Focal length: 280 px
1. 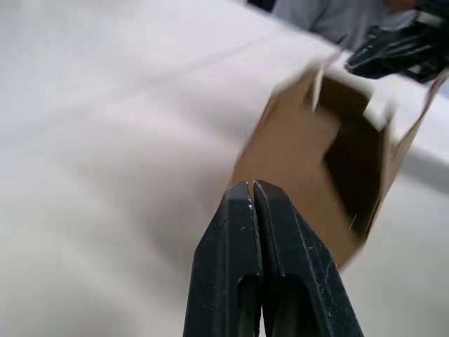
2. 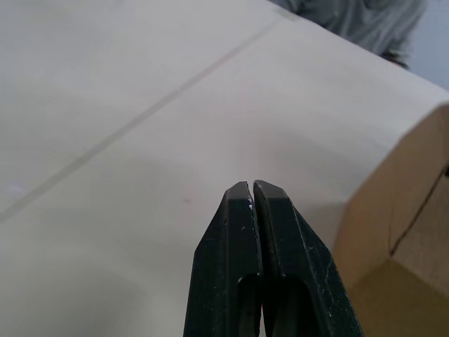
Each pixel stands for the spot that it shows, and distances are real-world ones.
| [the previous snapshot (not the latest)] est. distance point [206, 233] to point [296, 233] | 2.2cm. |
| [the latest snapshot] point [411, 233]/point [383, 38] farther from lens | Point [383, 38]. |
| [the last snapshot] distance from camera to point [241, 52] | 34.8cm. |
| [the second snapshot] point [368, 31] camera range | 83.4cm. |
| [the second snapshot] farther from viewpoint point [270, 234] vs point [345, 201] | Point [345, 201]. |
